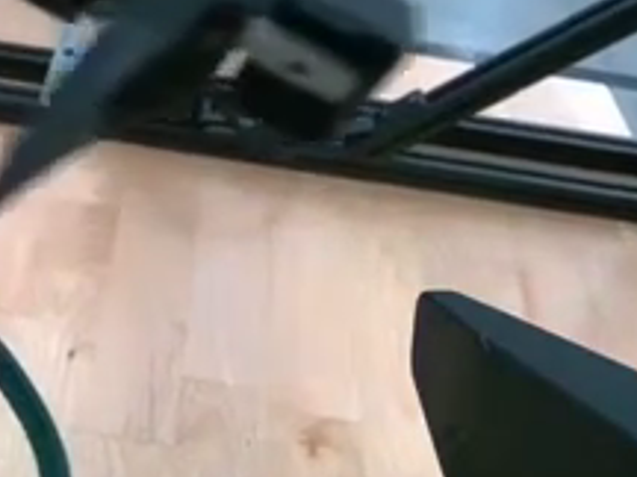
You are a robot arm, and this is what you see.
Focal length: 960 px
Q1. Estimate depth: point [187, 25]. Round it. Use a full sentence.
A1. Measured from the camera, point [187, 25] is 9 inches away.

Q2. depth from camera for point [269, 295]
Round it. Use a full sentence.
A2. The estimated depth of point [269, 295] from the camera is 22 inches.

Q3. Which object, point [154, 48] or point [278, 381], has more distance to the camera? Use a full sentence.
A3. In terms of distance to the camera, between point [154, 48] and point [278, 381] the larger belongs to point [278, 381].

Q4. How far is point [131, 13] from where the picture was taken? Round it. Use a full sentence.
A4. In this image, the depth of point [131, 13] is roughly 9 inches.

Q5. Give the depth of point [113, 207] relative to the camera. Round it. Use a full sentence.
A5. Point [113, 207] appears at a camera distance of 23 inches.

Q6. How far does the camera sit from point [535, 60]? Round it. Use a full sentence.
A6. The estimated depth of point [535, 60] from the camera is 24 inches.

